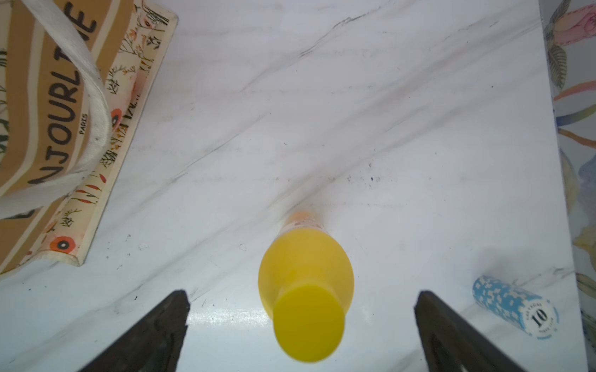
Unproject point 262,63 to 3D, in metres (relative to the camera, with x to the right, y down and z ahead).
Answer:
(-0.053, -0.172, 0.346)

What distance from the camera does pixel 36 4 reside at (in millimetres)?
155

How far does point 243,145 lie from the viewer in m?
0.340

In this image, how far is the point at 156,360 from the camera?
85 millimetres

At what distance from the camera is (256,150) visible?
1.112ft

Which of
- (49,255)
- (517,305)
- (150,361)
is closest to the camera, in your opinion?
(150,361)

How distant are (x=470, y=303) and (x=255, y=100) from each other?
392 mm

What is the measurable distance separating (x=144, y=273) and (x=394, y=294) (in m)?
0.339

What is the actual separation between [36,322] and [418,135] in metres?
0.577

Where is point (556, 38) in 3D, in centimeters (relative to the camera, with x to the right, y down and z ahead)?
(42.2, -22.4, 36.7)

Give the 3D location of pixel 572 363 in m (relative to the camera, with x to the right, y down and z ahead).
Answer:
(0.352, 0.211, 0.314)

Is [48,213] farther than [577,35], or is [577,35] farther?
[577,35]

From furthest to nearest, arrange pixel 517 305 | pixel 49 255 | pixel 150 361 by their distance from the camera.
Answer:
pixel 49 255
pixel 517 305
pixel 150 361

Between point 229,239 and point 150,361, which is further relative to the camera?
point 229,239

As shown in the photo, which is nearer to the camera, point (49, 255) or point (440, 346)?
point (440, 346)

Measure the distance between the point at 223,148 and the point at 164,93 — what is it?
119 millimetres

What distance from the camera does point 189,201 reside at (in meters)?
0.337

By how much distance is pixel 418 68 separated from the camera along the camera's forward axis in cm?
34.1

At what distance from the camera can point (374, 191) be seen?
331 mm

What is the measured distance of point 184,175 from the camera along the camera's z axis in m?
0.339

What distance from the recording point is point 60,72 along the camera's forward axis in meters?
0.212

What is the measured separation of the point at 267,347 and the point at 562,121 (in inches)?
21.58

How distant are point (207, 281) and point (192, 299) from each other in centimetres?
2.9
